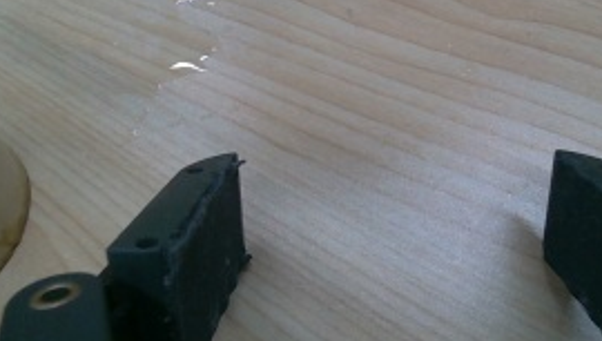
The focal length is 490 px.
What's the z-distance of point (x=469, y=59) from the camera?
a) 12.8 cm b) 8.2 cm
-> a
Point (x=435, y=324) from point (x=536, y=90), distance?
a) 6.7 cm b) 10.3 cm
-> a
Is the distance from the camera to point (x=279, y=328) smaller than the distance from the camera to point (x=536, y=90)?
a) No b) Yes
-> b
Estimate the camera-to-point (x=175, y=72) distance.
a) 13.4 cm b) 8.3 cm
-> a
